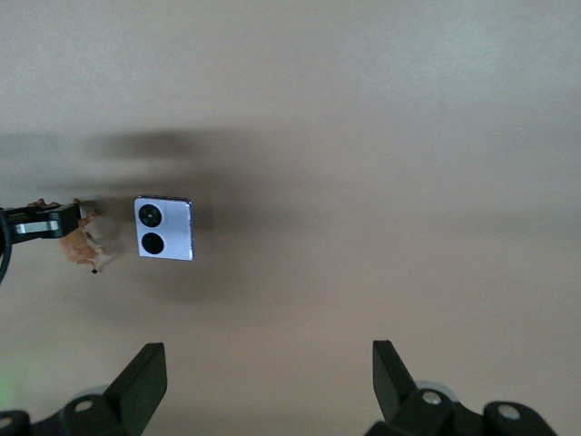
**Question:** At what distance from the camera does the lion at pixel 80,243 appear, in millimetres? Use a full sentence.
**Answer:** The camera is separated from the lion at pixel 80,243 by 461 millimetres.

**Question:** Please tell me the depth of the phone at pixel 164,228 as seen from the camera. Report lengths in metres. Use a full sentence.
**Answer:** The phone at pixel 164,228 appears at a camera distance of 0.463 metres.

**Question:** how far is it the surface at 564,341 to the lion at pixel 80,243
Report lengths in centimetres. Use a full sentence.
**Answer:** Measured in 3D, the distance from the surface at 564,341 to the lion at pixel 80,243 is 67.1 centimetres.

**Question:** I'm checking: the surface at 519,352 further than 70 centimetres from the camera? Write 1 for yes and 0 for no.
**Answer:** 0

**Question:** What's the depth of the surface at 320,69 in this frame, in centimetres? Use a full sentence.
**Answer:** The camera sees the surface at 320,69 at a depth of 39.4 centimetres.

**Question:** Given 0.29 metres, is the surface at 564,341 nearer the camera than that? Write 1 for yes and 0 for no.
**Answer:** 0

